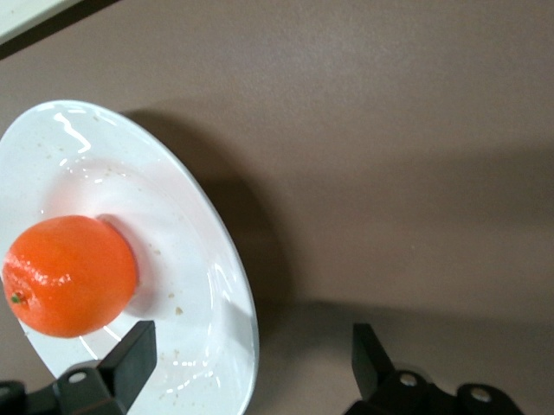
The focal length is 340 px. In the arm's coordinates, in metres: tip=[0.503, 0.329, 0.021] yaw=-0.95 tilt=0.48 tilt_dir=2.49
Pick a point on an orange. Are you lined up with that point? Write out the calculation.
Orange: at (70, 268)
Where the gripper would land: (258, 328)
Offset right in the picture ≈ -0.107 m
Offset up in the picture ≈ 0.021 m
Picture right, in the arm's axes = (cos(yaw), sin(yaw)) = (cos(-0.95), sin(-0.95)) = (0.582, -0.813)
Picture up, in the arm's axes = (-sin(yaw), cos(yaw)) = (0.813, 0.582)
Move = offset right × picture right + offset up × picture up = -0.107 × (0.582, -0.813) + 0.021 × (0.813, 0.582) = (-0.045, 0.099) m
Goal = tip + move = (0.503, 0.329) + (-0.045, 0.099) = (0.458, 0.428) m
Distance to move = √((-0.045)² + 0.099²) = 0.109 m
Lined up (within 0.02 m)? 0.109 ≥ 0.02, so no
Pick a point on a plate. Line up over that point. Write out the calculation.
Plate: at (75, 159)
Where the gripper would land: (258, 328)
Offset right in the picture ≈ -0.127 m
Offset up in the picture ≈ 0.079 m
Picture right, in the arm's axes = (cos(yaw), sin(yaw)) = (cos(-0.95), sin(-0.95)) = (0.582, -0.813)
Picture up, in the arm's axes = (-sin(yaw), cos(yaw)) = (0.813, 0.582)
Move = offset right × picture right + offset up × picture up = -0.127 × (0.582, -0.813) + 0.079 × (0.813, 0.582) = (-0.010, 0.149) m
Goal = tip + move = (0.503, 0.329) + (-0.010, 0.149) = (0.493, 0.478) m
Distance to move = √((-0.010)² + 0.149²) = 0.149 m
Lined up before moving (within 0.02 m)? 0.149 ≥ 0.02, so no
